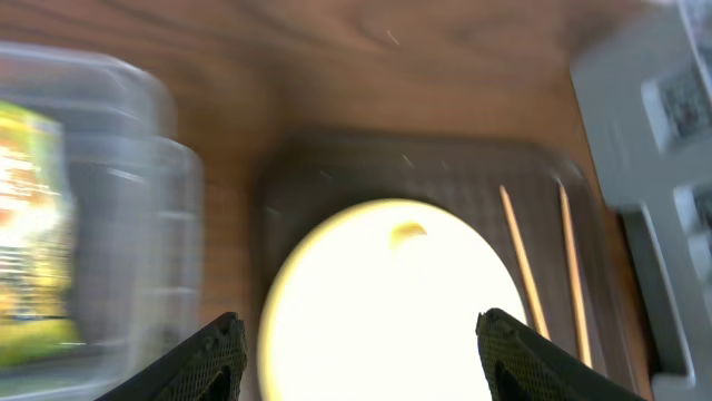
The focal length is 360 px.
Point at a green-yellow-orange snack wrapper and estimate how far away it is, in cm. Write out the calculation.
Location: (38, 329)
Edges: (40, 116), (40, 358)
Size in pixels = 358 - 116 = 242 px
Real size ≈ 13.4 cm
Depth = focal length * real size / size in pixels = 360 * 13.4 / 242 = 19.9 cm
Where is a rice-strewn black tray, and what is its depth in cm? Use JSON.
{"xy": [335, 170], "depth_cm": 26.3}
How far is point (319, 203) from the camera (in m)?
0.255
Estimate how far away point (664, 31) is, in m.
0.299
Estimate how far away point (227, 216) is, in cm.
23.3
